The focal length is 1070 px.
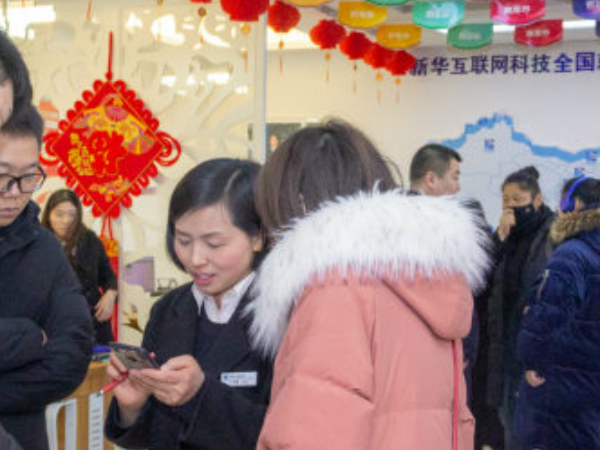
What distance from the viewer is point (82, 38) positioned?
27.4 ft

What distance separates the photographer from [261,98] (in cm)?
803

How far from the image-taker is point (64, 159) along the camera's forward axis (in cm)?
796

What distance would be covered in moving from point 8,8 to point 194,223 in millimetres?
7295

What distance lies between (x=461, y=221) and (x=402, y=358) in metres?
0.28

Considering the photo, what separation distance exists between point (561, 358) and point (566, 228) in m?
0.58

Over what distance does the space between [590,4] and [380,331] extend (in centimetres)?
671

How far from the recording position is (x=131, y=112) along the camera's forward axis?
7.91m

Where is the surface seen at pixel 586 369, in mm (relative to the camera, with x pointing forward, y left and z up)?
(4690, -1224, -621)

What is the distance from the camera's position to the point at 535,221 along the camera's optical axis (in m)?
5.66

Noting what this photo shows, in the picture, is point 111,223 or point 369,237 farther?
point 111,223

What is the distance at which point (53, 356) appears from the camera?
229 centimetres

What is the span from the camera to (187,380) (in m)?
2.06

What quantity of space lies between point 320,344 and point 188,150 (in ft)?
20.6

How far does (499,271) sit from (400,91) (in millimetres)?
6591

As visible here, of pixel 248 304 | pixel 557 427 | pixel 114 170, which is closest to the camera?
pixel 248 304

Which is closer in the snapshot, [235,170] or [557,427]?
[235,170]

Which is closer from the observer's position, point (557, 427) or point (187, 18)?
point (557, 427)

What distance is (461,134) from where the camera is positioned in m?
11.8

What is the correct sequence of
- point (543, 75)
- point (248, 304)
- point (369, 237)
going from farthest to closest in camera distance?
point (543, 75)
point (248, 304)
point (369, 237)

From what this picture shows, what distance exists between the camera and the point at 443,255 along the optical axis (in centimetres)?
186

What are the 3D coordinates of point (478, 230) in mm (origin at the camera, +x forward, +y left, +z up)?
(1985, -323, -10)

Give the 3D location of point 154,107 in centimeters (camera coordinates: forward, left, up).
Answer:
(797, 109, 88)
